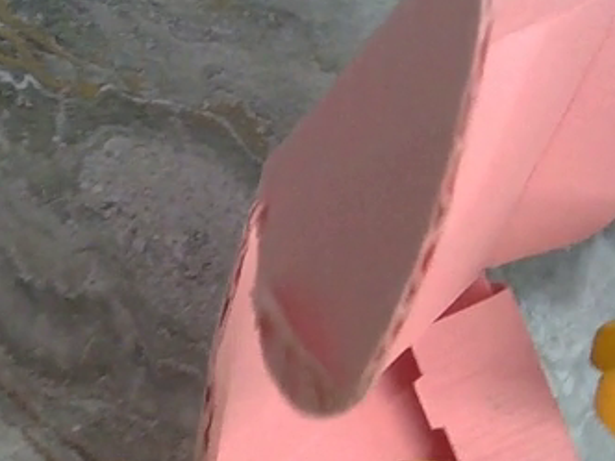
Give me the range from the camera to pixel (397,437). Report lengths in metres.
approximately 0.258 m
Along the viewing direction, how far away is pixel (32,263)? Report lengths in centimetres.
approximately 17.6 cm
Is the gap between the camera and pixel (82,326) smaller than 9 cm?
no
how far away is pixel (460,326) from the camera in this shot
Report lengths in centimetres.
approximately 24.7 cm
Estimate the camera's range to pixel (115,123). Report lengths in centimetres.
approximately 20.0 cm
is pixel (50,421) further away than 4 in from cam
yes
